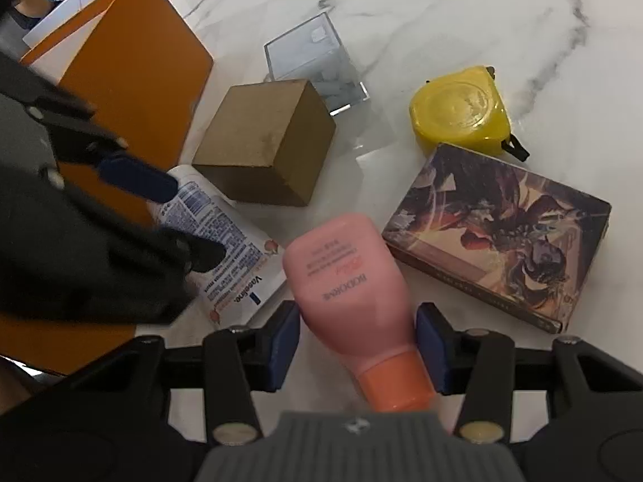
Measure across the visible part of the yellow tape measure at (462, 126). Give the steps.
Physical size ≈ 4.6 cm
Opposite edges: (419, 144), (504, 109)
Apparent size = √((504 − 419)² + (144 − 109)²) = 92 px
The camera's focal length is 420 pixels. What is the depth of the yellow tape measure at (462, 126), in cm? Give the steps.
Depth = focal length × physical size / apparent size = 420 × 4.6 / 92 = 21.0 cm
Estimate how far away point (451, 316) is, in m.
0.175
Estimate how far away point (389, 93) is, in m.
0.251
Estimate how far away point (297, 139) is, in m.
0.208
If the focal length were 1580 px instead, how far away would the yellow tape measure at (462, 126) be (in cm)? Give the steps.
Depth = focal length × physical size / apparent size = 1580 × 4.6 / 92 = 79.0 cm
